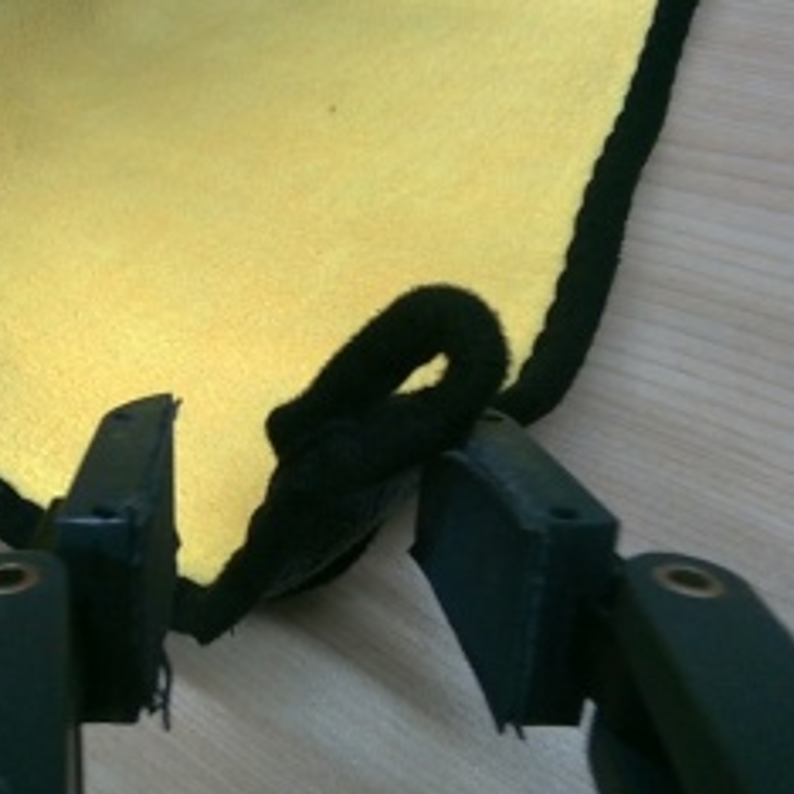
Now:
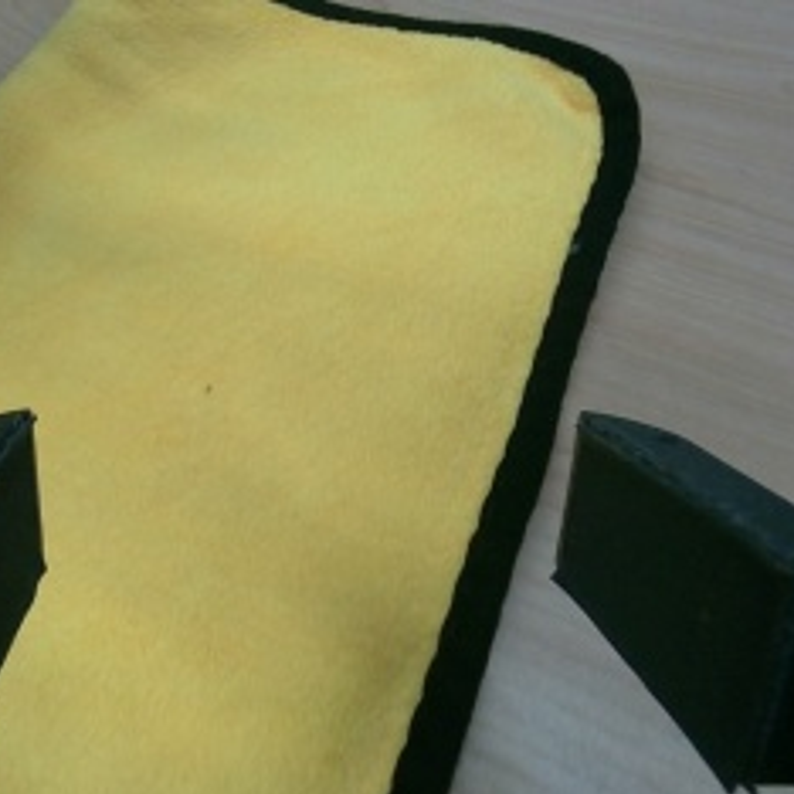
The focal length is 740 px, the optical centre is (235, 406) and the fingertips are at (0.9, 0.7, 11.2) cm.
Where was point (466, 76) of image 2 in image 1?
out of view
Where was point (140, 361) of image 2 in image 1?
[266, 94]
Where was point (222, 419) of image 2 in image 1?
[348, 129]
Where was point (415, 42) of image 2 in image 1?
out of view
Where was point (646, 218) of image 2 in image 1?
out of view
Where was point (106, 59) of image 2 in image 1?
out of view
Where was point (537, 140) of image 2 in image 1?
out of view
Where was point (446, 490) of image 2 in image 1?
[560, 159]
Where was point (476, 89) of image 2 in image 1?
out of view
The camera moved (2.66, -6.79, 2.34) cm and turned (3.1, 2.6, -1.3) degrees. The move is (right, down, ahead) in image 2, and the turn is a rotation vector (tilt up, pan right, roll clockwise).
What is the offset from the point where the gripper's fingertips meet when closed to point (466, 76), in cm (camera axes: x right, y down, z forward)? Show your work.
Same point in image 1: out of view, so can't triangulate
Estimated depth ≈ 23.2 cm
Right of the camera = (x - centre x) × depth / focal length = (466 - 235) × 23.2 / 740 = 7.2 cm
Down from the camera = (y - centre y) × depth / focal length = (76 - 406) × 23.2 / 740 = -10.3 cm
From the fingertips = (right, down, depth) - fingertips = (7.2, -10.3, 23.2) - (0.9, 0.7, 11.2) = (6.3, -11.0, 12.0) cm
Is that point where the fingertips would close? no
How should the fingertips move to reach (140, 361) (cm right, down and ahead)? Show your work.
Same point in image 1: (266, 94)
Lens distortion: small
Corrected for the turn = (266, 94) rotated by (-3.1, -2.6, 1.3) degrees = (239, 141)
Parallax in y = 141 - 361 = -220 px
Pixels from centre = 141 - 406 = -265 px
Depth = (focal length × move down - pixels from centre × move ahead) / parallax = (740 × (-6.79) - (-265) × 2.34) / (-220) = (-5024.6 - (-620.1)) / (-220) = -4404.5 / (-220) = 20.0 cm
Right of the camera = (x - centre x) × depth / focal length = (140 - 235) × 20.0 / 740 = -2.6 cm
Down from the camera = (y - centre y) × depth / focal length = (361 - 406) × 20.0 / 740 = -1.2 cm
From the fingertips = (right, down, depth) - fingertips = (-2.6, -1.2, 20.0) - (0.9, 0.7, 11.2) = (-3.5, -1.9, 8.8) cm
Is that point where the fingertips would close? no
